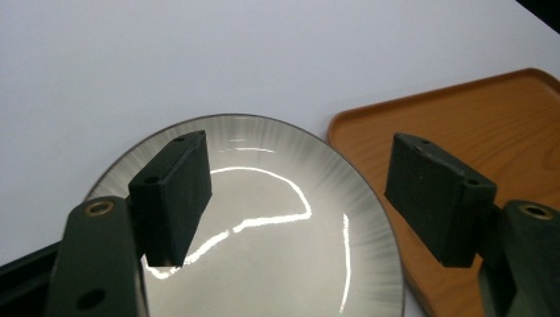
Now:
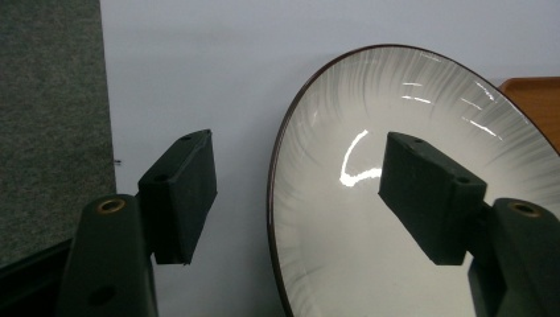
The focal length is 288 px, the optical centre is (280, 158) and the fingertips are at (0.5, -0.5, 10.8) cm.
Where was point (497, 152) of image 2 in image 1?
[319, 178]
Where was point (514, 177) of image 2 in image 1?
[335, 196]
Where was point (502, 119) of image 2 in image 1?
[315, 151]
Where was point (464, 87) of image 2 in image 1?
[278, 133]
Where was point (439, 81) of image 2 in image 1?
[255, 133]
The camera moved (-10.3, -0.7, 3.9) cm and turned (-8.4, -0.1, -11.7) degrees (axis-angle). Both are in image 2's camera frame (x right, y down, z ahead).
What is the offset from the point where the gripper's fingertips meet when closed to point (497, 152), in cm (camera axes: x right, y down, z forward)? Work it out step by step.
In image 1: (319, 178)
Lens distortion: small
Corrected for the turn = (319, 178) rotated by (8.4, 0.1, 11.7) degrees = (319, 144)
Parallax in x = 319 - 497 = -178 px
Pixels from centre = 319 - 280 = 39 px
Depth = (focal length * move right - pixels from centre * move ahead) / parallax = (288 * (-10.3) - 39 * 3.9) / (-178) = (-2966.4 - 152.1) / (-178) = -3118.5 / (-178) = 17.5 cm
Right of the camera: about 13.4 cm
Down from the camera: about -0.4 cm
Offset = (right, down, depth) - fingertips = (13.4, -0.4, 17.5) - (0.5, -0.5, 10.8) = (12.9, 0.1, 6.7) cm
Between the fingers? no
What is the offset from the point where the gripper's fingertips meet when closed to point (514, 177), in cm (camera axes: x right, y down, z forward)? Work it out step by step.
In image 1: (335, 196)
Lens distortion: small
Corrected for the turn = (335, 196) rotated by (8.4, 0.1, 11.7) degrees = (330, 164)
Parallax in x = 330 - 514 = -184 px
Pixels from centre = 330 - 280 = 50 px
Depth = (focal length * move right - pixels from centre * move ahead) / parallax = (288 * (-10.3) - 50 * 3.9) / (-184) = (-2966.4 - 195) / (-184) = -3161.4 / (-184) = 17.2 cm
Right of the camera: about 14.2 cm
Down from the camera: about 1.1 cm
Offset = (right, down, depth) - fingertips = (14.2, 1.1, 17.2) - (0.5, -0.5, 10.8) = (13.7, 1.6, 6.4) cm
Between the fingers? no
